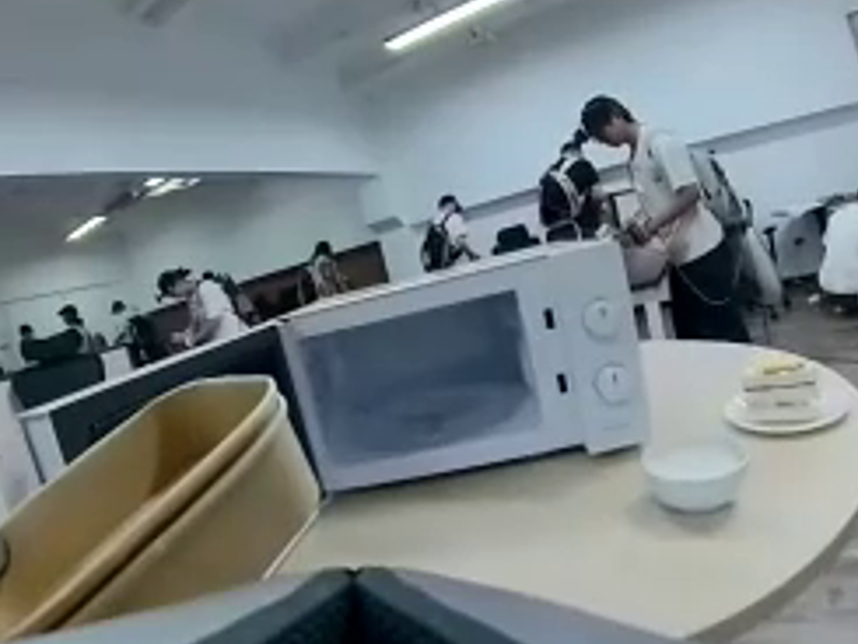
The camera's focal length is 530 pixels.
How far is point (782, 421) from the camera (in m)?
0.502
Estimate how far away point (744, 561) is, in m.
0.331
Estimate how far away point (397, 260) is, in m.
5.738
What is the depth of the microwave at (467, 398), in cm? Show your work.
True size ≈ 24.2 cm
Edge pixels: (447, 271), (478, 468)
Size in pixels = √((478 − 447)² + (468 − 271)²) = 199 px
Depth = focal length × true size / size in pixels = 530 × 24.2 / 199 = 64.5 cm
